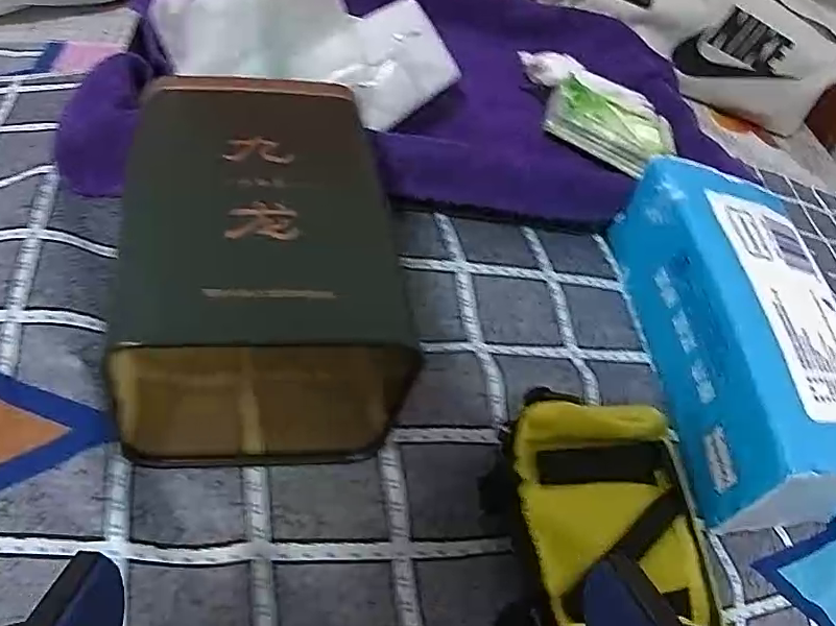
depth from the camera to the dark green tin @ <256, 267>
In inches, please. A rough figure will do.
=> Approximately 6 in
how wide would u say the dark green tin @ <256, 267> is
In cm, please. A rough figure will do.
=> Approximately 8 cm
